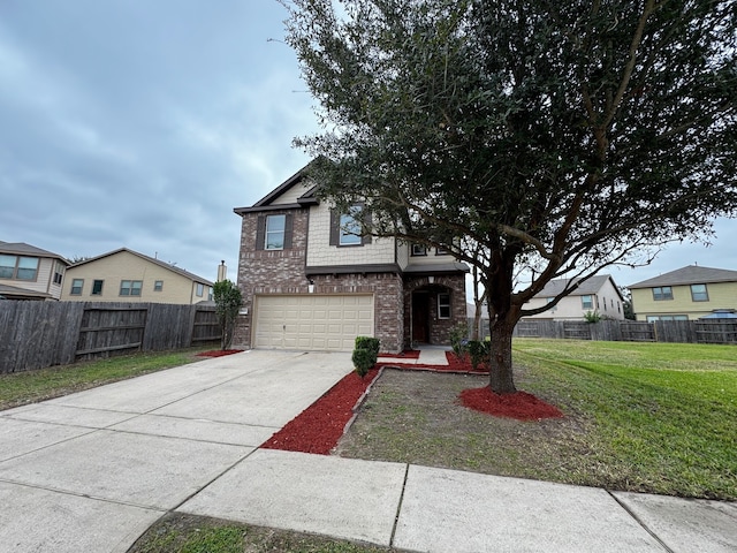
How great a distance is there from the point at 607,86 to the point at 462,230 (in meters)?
2.52

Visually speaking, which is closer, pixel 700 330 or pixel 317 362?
pixel 317 362

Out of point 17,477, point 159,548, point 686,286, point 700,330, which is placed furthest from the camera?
point 686,286

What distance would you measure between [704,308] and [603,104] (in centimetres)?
3181

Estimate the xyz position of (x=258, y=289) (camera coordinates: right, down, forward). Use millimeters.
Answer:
(-4302, 518, 12094)

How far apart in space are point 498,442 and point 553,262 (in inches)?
105

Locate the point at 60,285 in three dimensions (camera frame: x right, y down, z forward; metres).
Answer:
(-21.80, 0.61, 21.88)

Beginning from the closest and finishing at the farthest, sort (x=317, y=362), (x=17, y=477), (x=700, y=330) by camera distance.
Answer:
1. (x=17, y=477)
2. (x=317, y=362)
3. (x=700, y=330)

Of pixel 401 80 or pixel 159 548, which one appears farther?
pixel 401 80

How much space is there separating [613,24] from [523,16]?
1.14m

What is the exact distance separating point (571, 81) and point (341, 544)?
5517 millimetres

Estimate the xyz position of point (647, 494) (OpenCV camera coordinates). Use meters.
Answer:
(2.64, 2.06, 2.92)

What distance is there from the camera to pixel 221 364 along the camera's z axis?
8953 millimetres

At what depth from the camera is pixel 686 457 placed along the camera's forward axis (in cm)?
371

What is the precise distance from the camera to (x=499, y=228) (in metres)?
4.53

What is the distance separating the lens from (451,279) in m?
12.7

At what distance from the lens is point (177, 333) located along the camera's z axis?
41.9 ft

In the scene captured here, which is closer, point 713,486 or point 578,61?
point 713,486

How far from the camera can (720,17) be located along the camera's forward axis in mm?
3520

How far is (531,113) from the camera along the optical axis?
14.3 ft

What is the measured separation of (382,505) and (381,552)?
1.77ft

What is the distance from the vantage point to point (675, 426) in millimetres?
4723

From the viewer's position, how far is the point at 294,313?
11844mm
